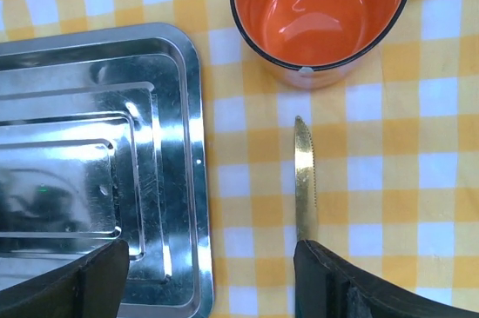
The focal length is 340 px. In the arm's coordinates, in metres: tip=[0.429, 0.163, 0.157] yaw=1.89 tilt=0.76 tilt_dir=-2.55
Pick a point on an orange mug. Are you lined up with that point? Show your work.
Orange mug: at (309, 39)
Going straight down, the gripper lands at: (256, 203)
Gap right in the picture ≈ 0.038 m
Gap up in the picture ≈ 0.123 m
Picture right, in the arm's axes = (cos(yaw), sin(yaw)) = (cos(1.89), sin(1.89)) = (-0.314, 0.949)
Picture up, in the arm's axes = (-sin(yaw), cos(yaw)) = (-0.949, -0.314)
Move = gap right × picture right + gap up × picture up = 0.038 × (-0.314, 0.949) + 0.123 × (-0.949, -0.314) = (-0.129, -0.003) m
Goal = tip + move = (0.429, 0.163) + (-0.129, -0.003) = (0.300, 0.160) m
Length of the move = √((-0.129)² + (-0.003)²) = 0.129 m
Lined up (within 0.02 m)? 0.129 ≥ 0.02, so no
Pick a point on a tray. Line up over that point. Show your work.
Tray: at (77, 129)
Going straight down, the gripper lands at: (256, 203)
Gap right in the picture ≈ -0.158 m
Gap up in the picture ≈ 0.062 m
Picture right, in the arm's axes = (cos(yaw), sin(yaw)) = (cos(1.89), sin(1.89)) = (-0.314, 0.949)
Picture up, in the arm's axes = (-sin(yaw), cos(yaw)) = (-0.949, -0.314)
Move = gap right × picture right + gap up × picture up = -0.158 × (-0.314, 0.949) + 0.062 × (-0.949, -0.314) = (-0.009, -0.169) m
Goal = tip + move = (0.429, 0.163) + (-0.009, -0.169) = (0.420, -0.006) m
Length of the move = √((-0.009)² + (-0.169)²) = 0.169 m
Lined up before the move (within 0.02 m)? 0.169 ≥ 0.02, so no
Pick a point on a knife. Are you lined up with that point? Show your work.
Knife: at (305, 182)
Going straight down, the gripper lands at: (256, 203)
Gap right in the picture ≈ 0.038 m
Gap up in the picture ≈ 0.019 m
Picture right, in the arm's axes = (cos(yaw), sin(yaw)) = (cos(1.89), sin(1.89)) = (-0.314, 0.949)
Picture up, in the arm's axes = (-sin(yaw), cos(yaw)) = (-0.949, -0.314)
Move = gap right × picture right + gap up × picture up = 0.038 × (-0.314, 0.949) + 0.019 × (-0.949, -0.314) = (-0.030, 0.030) m
Goal = tip + move = (0.429, 0.163) + (-0.030, 0.030) = (0.399, 0.193) m
Length of the move = √((-0.030)² + 0.030²) = 0.042 m
Lined up (within 0.02 m)? 0.042 ≥ 0.02, so no
